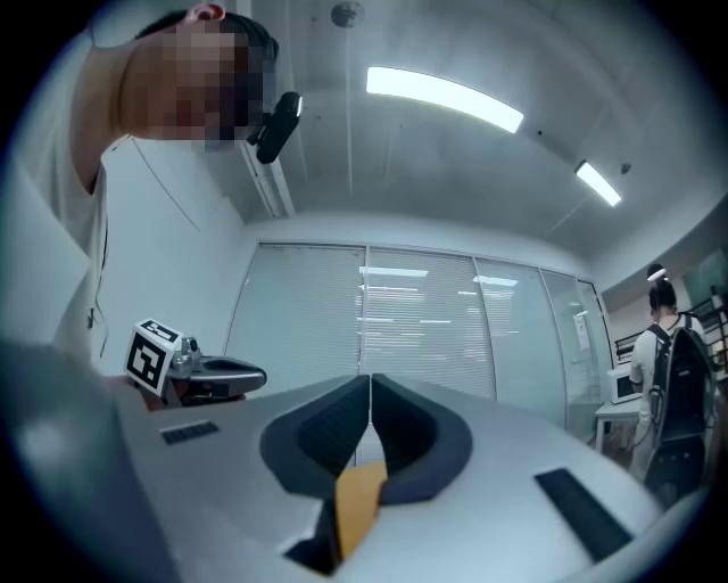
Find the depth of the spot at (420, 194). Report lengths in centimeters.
194.3 cm
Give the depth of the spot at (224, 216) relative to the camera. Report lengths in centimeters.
127.2 cm
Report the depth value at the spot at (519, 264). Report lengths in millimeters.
1624 mm
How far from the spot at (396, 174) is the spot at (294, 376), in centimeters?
237.7 cm
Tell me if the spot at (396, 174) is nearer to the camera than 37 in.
no
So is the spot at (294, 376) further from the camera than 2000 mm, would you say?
no
